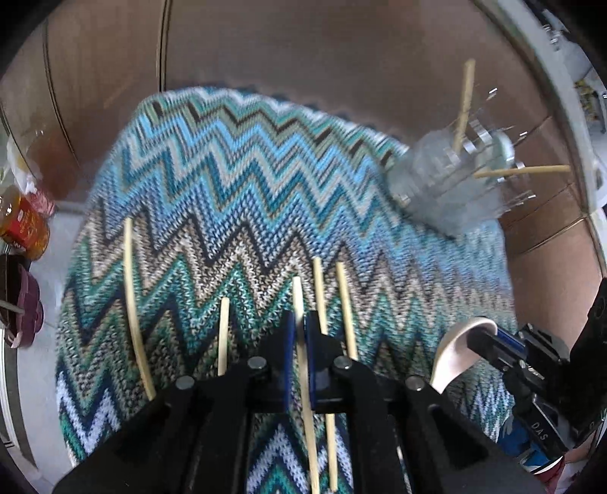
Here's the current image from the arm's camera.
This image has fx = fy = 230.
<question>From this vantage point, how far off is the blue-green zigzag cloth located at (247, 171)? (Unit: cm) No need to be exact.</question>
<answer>It's 19 centimeters away.</answer>
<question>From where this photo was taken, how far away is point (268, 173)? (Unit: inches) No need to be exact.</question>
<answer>Around 8 inches.</answer>
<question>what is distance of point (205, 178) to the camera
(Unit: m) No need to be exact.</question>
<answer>I'd say 0.18 meters.</answer>
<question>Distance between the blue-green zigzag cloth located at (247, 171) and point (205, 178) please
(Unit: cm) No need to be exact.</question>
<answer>About 4 centimeters, straight-line.</answer>
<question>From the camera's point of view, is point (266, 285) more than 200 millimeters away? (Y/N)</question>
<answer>N</answer>
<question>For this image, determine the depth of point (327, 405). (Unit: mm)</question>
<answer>About 65 millimeters from the camera.</answer>
